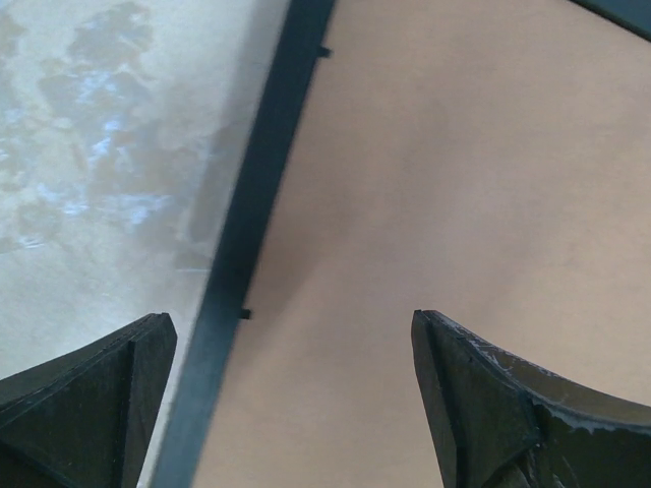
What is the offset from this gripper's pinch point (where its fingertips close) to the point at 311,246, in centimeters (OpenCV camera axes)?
(0.4, -2.5, 5.7)

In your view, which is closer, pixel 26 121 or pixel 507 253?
pixel 26 121

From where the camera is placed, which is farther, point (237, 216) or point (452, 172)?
point (452, 172)

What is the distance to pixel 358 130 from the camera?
0.20m

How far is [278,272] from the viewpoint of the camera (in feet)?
0.66

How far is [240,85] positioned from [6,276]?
0.442 ft

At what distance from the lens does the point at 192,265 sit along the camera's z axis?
207 mm

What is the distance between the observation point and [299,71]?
191 mm

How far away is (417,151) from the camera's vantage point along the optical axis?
21.1 cm

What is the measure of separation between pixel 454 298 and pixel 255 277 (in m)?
0.10

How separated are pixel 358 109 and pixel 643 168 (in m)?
0.17

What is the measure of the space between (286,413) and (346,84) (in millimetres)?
158

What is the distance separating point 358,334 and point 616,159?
169mm

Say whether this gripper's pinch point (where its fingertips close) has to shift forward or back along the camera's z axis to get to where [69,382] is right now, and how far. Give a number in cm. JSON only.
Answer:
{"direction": "back", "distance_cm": 6.3}

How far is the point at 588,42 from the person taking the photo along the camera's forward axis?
22.5 centimetres

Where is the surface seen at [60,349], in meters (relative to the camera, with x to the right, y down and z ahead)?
(-0.122, 0.048, 0.197)

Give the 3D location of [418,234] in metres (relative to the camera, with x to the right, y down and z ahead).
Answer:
(0.046, -0.005, 0.216)

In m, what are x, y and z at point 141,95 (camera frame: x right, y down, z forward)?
(-0.082, -0.066, 0.193)

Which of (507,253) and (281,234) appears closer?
(281,234)

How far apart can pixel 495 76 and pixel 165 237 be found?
0.18 metres

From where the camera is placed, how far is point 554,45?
22.1 cm

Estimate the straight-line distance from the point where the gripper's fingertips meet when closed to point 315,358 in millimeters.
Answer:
70

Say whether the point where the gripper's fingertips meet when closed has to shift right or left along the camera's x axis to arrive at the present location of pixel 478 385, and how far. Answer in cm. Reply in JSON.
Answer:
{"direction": "right", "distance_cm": 4.4}

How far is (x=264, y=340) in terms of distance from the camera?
8.06 inches

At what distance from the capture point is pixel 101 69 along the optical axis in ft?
0.62
